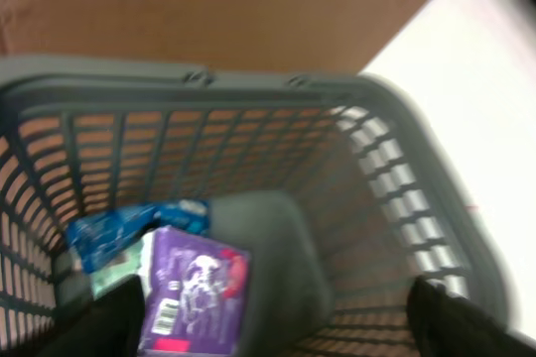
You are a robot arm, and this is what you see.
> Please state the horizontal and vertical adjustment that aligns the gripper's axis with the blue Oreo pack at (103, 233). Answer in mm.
186 mm to the left; 135 mm down
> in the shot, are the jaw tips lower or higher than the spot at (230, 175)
lower
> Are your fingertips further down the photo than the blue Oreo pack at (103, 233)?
yes
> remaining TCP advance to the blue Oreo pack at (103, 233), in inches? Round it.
9 in
